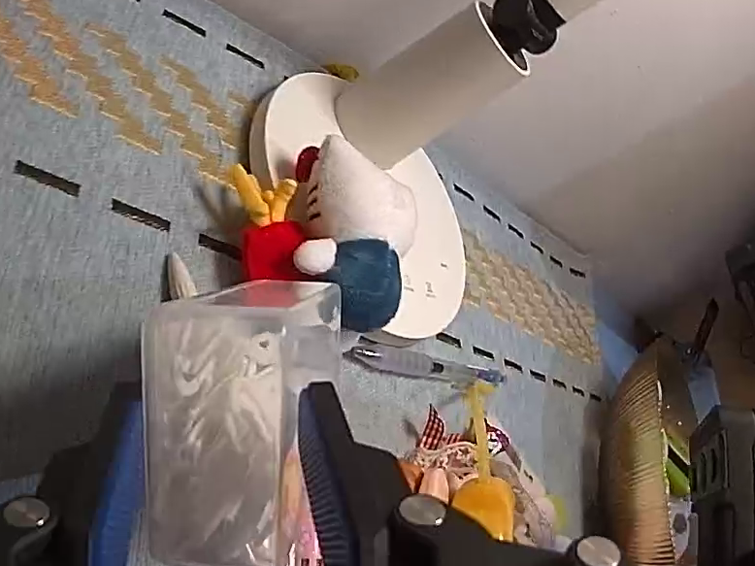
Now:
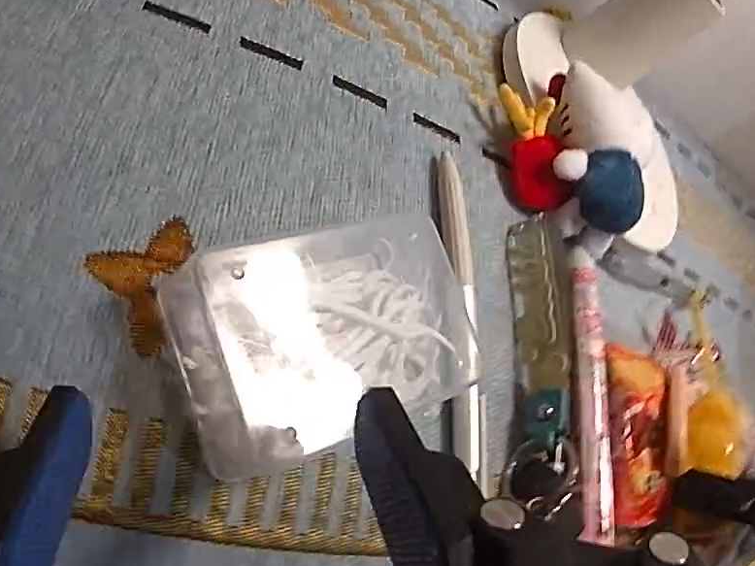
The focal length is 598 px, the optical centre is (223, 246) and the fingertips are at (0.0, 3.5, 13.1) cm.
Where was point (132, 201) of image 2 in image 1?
out of view
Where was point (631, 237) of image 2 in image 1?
[391, 329]
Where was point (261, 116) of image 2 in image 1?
out of view
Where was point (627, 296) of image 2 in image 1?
[387, 389]
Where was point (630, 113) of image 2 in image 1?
[393, 194]
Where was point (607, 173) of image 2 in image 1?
[359, 265]
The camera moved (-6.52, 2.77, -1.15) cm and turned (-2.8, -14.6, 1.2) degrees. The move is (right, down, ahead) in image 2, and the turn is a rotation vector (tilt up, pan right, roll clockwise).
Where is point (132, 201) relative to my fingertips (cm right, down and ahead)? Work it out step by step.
Match in image 1: out of view, so can't triangulate
Depth by eye ~ 17.6 cm
Right of the camera = (x - centre x) * depth / focal length = (132 - 223) * 17.6 / 598 = -2.7 cm
Down from the camera = (y - centre y) * depth / focal length = (201 - 246) * 17.6 / 598 = -1.3 cm
From the fingertips = (right, down, depth) - fingertips = (-2.7, -1.3, 17.6) - (0.0, 3.5, 13.1) = (-2.7, -4.8, 4.5) cm
If I closed now, would that point be between the fingertips? no
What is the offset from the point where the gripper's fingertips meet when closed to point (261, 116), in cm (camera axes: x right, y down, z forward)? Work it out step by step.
Match in image 1: out of view, so can't triangulate
Depth by eye ~ 20.8 cm
Right of the camera = (x - centre x) * depth / focal length = (261 - 223) * 20.8 / 598 = 1.3 cm
Down from the camera = (y - centre y) * depth / focal length = (116 - 246) * 20.8 / 598 = -4.5 cm
From the fingertips = (right, down, depth) - fingertips = (1.3, -4.5, 20.8) - (0.0, 3.5, 13.1) = (1.3, -8.0, 7.7) cm
If I closed now, would that point be between the fingertips? no
